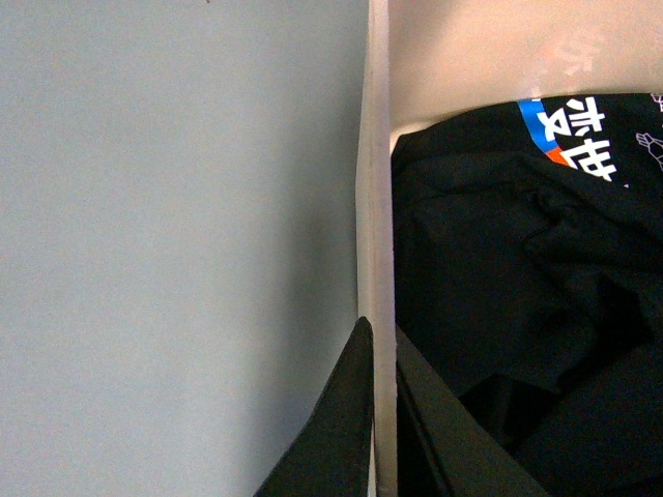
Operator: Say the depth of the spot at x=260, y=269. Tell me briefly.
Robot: About 32.1 centimeters from the camera.
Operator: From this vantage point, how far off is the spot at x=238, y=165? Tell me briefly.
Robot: 32.9 centimeters.
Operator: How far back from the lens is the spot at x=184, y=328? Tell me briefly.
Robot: Close to 31.6 centimeters.
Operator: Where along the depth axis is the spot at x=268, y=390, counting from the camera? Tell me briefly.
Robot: The spot at x=268, y=390 sits about 30.7 centimeters away.
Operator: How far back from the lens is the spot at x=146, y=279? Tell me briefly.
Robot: Estimated at 31.9 centimeters.
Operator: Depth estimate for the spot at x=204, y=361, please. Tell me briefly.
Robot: The depth is 31.3 centimeters.
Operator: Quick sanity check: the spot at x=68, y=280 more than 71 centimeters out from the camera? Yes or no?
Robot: no
